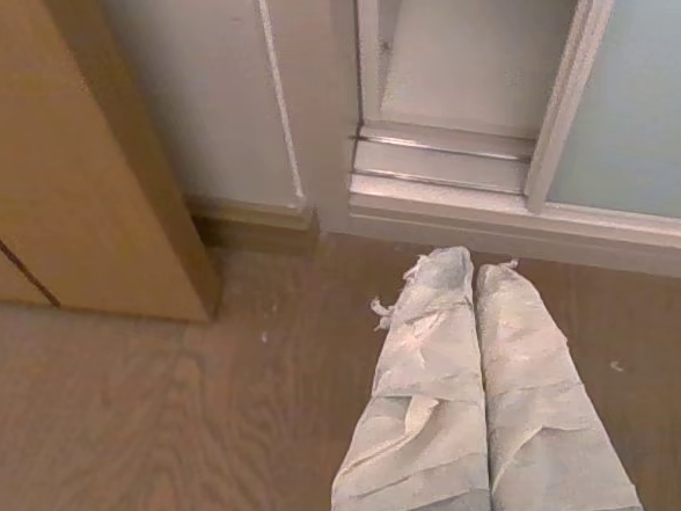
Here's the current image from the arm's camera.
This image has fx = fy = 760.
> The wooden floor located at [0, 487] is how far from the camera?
706mm
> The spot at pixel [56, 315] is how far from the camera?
787mm
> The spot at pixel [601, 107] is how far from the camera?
602mm
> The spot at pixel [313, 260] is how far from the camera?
804mm
